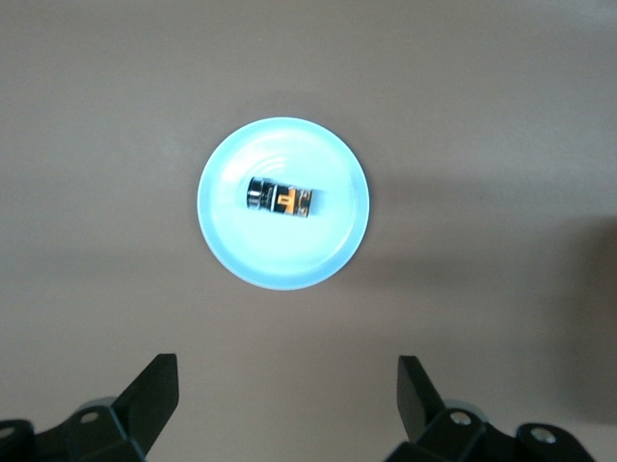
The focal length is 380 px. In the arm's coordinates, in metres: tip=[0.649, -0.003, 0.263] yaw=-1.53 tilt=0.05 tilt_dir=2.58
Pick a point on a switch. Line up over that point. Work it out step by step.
Switch: at (281, 197)
Where the gripper would land: (308, 261)
Offset right in the picture ≈ -0.025 m
Offset up in the picture ≈ 0.073 m
Picture right, in the arm's axes = (cos(yaw), sin(yaw)) = (cos(-1.53), sin(-1.53)) = (0.041, -0.999)
Picture up, in the arm's axes = (-sin(yaw), cos(yaw)) = (0.999, 0.041)
Move = offset right · picture right + offset up · picture up = -0.025 · (0.041, -0.999) + 0.073 · (0.999, 0.041) = (0.072, 0.028) m
Target = tip + move = (0.649, -0.003) + (0.072, 0.028) = (0.721, 0.025) m
Distance to move = √(0.072² + 0.028²) = 0.077 m
Already lined up (within 0.02 m)? 0.077 ≥ 0.02, so no
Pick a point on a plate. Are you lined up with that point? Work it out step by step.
Plate: at (224, 243)
Where the gripper would land: (308, 261)
Offset right in the picture ≈ -0.093 m
Offset up in the picture ≈ 0.022 m
Picture right, in the arm's axes = (cos(yaw), sin(yaw)) = (cos(-1.53), sin(-1.53)) = (0.041, -0.999)
Picture up, in the arm's axes = (-sin(yaw), cos(yaw)) = (0.999, 0.041)
Move = offset right · picture right + offset up · picture up = -0.093 · (0.041, -0.999) + 0.022 · (0.999, 0.041) = (0.018, 0.094) m
Target = tip + move = (0.649, -0.003) + (0.018, 0.094) = (0.667, 0.091) m
Distance to move = √(0.018² + 0.094²) = 0.096 m
Lined up (within 0.02 m)? 0.096 ≥ 0.02, so no
